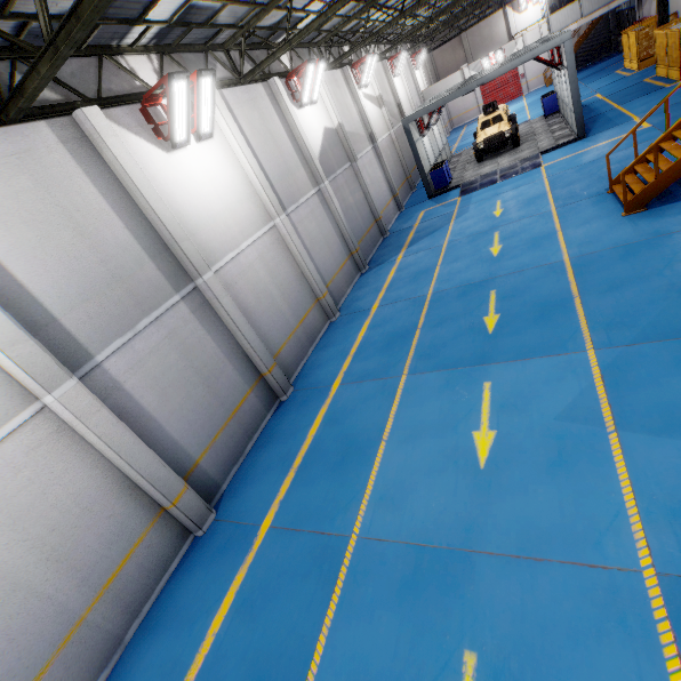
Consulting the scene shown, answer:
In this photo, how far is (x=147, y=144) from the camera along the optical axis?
338 inches

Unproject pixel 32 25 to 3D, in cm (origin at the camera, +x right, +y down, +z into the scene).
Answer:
(-534, -546, 640)

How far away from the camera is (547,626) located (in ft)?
13.5

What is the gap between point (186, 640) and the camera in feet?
19.9

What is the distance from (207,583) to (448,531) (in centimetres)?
455

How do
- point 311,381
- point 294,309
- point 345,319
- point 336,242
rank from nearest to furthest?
point 311,381, point 294,309, point 345,319, point 336,242

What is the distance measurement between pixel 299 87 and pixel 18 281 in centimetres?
1335

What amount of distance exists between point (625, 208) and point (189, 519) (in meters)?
13.6

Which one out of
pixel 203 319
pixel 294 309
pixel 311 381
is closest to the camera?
pixel 203 319

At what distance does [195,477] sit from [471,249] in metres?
11.3

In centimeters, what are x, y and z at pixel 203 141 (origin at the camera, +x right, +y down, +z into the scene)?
(-374, -547, 1006)

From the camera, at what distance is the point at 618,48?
3420cm

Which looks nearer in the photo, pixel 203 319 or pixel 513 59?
pixel 203 319

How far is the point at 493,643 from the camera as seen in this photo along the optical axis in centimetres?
421

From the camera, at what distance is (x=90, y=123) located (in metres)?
7.35

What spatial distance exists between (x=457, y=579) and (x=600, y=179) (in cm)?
1430

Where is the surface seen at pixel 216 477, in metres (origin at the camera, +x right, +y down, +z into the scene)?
(-2.88, 3.17, 8.58)

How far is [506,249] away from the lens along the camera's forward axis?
39.1 ft

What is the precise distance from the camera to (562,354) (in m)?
7.20

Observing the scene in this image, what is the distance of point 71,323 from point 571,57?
21.5 meters

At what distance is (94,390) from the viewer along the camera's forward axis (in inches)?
267

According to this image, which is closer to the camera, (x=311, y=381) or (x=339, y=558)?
(x=339, y=558)

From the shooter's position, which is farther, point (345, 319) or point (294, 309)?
point (345, 319)
